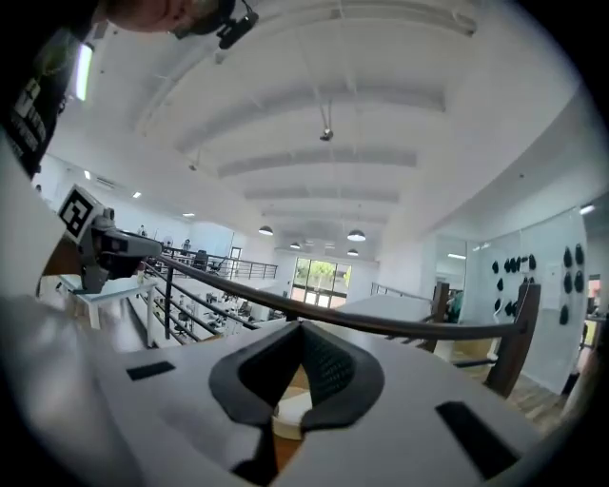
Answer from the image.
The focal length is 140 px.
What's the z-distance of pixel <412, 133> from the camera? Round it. 1.7 meters.
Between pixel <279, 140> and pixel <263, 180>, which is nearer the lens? Pixel <279, 140>.
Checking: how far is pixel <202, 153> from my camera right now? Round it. 2.8 meters.
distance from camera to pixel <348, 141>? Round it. 2.3 meters.
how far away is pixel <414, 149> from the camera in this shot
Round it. 2.0 meters.
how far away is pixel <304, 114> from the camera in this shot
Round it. 1.9 meters.
